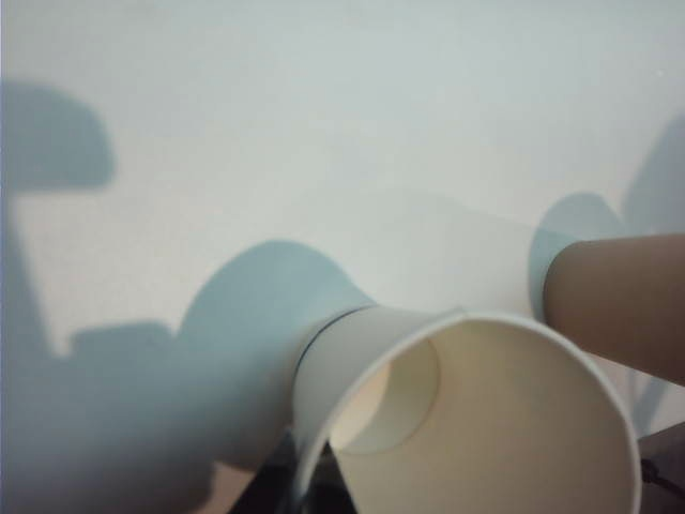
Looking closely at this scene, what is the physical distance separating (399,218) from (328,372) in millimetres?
93

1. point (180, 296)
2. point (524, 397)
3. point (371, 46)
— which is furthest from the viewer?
point (371, 46)

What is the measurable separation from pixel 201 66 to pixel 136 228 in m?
0.054

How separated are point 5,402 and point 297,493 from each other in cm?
9.9

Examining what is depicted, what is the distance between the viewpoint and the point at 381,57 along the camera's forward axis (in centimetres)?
18.3

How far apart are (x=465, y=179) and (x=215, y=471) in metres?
0.147

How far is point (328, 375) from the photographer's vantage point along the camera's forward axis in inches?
4.33

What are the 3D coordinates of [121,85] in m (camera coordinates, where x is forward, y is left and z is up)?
(0.142, 0.067, 0.050)

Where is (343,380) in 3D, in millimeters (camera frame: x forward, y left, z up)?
(95, 2, -24)

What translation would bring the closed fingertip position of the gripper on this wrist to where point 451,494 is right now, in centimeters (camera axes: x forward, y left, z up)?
(3.9, -3.6, -2.7)

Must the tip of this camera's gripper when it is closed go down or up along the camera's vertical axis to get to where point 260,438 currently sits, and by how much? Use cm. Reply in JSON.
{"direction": "down", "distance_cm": 2.5}

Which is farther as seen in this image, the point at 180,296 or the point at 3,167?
the point at 180,296

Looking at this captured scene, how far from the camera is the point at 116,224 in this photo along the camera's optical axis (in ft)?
0.470

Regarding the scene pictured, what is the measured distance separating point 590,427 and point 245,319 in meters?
0.106

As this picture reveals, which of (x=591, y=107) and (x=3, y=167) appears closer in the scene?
(x=3, y=167)

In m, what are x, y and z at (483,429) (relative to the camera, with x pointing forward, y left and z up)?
(0.140, -0.038, -0.049)

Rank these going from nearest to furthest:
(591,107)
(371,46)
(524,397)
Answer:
1. (524,397)
2. (371,46)
3. (591,107)

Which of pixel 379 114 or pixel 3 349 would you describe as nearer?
pixel 3 349

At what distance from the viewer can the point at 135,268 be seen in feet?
0.480

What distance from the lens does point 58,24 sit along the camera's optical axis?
133 mm

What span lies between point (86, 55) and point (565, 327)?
213mm

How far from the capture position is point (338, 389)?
0.093 meters

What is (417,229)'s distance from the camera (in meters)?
0.197

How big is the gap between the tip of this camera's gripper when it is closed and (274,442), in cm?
8.4

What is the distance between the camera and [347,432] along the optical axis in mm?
173

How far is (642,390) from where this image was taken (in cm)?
28.1

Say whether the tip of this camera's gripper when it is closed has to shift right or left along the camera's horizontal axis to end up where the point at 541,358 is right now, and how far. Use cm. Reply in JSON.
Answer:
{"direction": "right", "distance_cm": 5.3}
